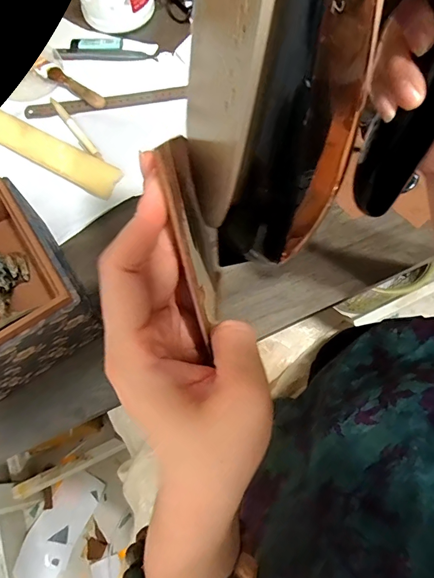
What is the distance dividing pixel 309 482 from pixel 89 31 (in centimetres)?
69.3

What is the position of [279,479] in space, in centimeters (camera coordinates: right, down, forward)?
(4.9, 14.9, 30.4)

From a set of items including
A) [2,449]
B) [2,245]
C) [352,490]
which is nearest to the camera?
[352,490]

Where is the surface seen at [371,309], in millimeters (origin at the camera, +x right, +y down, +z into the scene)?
(448, 59, 1123)

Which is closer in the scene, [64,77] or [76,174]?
[76,174]

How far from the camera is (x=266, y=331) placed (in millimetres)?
417

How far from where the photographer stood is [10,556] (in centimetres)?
89.8

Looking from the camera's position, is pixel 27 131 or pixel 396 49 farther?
pixel 27 131

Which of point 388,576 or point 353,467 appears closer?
point 388,576

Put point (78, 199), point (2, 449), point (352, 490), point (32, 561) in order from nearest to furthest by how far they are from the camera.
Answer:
point (352, 490), point (2, 449), point (78, 199), point (32, 561)

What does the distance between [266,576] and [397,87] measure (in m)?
0.282

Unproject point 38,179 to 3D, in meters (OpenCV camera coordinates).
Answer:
(-0.231, -0.142, 0.503)

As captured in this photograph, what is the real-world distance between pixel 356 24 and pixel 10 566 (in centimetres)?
116.0

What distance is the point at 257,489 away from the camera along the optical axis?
312mm

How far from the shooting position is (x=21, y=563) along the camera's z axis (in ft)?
2.992

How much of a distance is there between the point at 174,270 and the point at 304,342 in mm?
366

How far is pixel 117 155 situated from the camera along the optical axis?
0.510 m

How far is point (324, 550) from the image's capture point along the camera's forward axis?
8.12 inches

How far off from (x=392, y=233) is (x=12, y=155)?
1.632ft

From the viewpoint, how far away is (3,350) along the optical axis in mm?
329

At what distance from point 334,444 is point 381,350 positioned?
0.410 ft

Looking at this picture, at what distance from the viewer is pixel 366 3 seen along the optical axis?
0.137 metres

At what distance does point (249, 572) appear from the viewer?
21.6 centimetres
